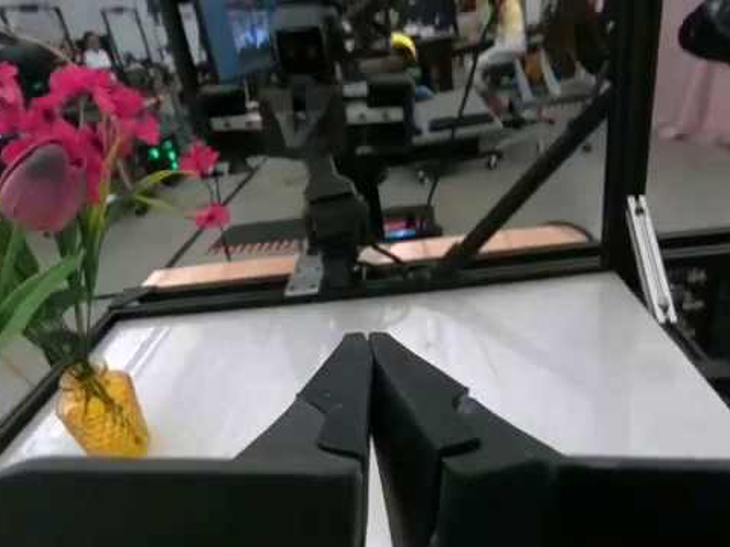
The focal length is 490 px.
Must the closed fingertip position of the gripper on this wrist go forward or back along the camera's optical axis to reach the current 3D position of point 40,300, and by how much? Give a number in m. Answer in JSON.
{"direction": "forward", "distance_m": 0.148}

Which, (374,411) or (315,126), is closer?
(374,411)

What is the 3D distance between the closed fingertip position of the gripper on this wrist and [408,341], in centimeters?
50.1

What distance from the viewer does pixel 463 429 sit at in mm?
66

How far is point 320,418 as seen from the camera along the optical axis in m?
0.07

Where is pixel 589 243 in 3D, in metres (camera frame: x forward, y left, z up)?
(0.715, -0.311, 0.041)

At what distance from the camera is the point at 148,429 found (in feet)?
1.72

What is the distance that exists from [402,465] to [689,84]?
4.37 m

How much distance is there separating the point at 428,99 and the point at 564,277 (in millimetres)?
1049

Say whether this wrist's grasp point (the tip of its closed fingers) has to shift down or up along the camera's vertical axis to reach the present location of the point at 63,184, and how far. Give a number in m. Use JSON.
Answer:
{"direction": "up", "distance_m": 0.064}

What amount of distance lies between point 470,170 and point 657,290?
10.917 feet

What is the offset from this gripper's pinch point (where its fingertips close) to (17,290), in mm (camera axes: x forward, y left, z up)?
(142, 190, 11)

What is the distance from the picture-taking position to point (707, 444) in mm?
415

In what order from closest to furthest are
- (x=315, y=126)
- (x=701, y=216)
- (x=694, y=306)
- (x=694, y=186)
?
1. (x=315, y=126)
2. (x=694, y=306)
3. (x=701, y=216)
4. (x=694, y=186)

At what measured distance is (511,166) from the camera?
12.301ft

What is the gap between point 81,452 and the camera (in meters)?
0.50

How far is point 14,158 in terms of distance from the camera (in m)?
0.23

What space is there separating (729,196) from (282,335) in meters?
3.05

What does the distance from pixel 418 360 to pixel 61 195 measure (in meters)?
0.22

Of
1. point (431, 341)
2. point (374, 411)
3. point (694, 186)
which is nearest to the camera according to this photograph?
point (374, 411)

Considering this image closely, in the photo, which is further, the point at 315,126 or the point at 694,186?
the point at 694,186

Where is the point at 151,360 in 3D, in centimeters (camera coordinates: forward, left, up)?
(64.7, 29.2, -12.0)

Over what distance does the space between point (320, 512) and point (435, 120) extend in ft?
4.45

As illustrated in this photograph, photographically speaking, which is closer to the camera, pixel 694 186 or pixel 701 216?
pixel 701 216

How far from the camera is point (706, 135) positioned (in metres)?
3.64

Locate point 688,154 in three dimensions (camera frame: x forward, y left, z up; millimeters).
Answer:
(3505, -2169, 803)

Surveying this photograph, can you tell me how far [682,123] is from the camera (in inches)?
146.51
